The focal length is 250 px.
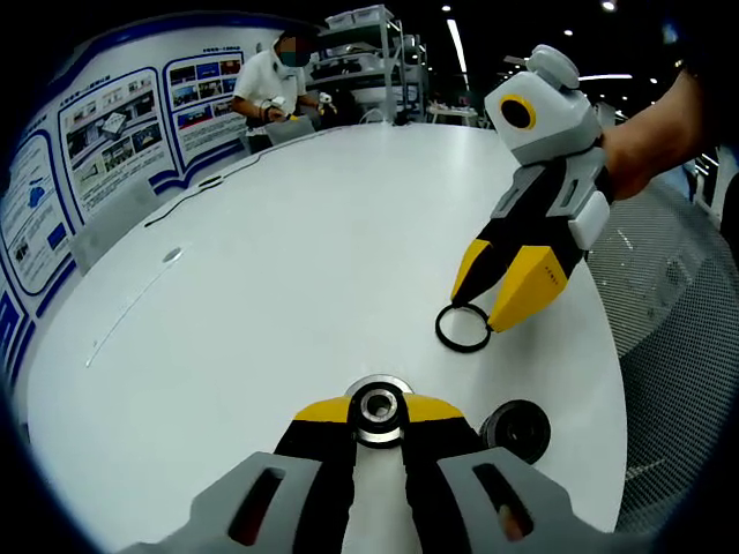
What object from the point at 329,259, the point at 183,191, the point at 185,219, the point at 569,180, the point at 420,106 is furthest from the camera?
the point at 420,106

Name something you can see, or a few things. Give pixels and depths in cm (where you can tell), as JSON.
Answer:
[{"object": "tabletop", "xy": [265, 254], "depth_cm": 27.5}, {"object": "loose rubber ring", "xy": [462, 328]}, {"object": "bare-looking metal wheel", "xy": [378, 403], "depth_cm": 12.4}]

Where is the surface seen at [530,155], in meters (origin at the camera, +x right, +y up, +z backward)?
(0.116, 0.094, -0.136)

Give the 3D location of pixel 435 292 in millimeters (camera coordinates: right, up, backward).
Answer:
(53, -8, -205)

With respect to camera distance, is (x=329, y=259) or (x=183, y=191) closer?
(x=329, y=259)

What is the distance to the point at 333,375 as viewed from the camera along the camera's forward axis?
15.6 cm

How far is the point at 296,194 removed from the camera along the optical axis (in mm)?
421

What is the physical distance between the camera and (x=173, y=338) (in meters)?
0.183

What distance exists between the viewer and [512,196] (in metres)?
0.152

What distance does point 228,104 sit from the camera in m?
1.582

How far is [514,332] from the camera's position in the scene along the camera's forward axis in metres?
0.165

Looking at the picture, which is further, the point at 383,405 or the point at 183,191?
the point at 183,191

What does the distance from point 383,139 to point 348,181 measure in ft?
1.743

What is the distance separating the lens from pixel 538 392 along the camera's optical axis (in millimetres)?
126

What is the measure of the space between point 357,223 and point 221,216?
0.979 ft

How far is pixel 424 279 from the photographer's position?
0.218 meters

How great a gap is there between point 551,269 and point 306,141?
1.233 m

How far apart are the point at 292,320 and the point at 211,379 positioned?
87 millimetres
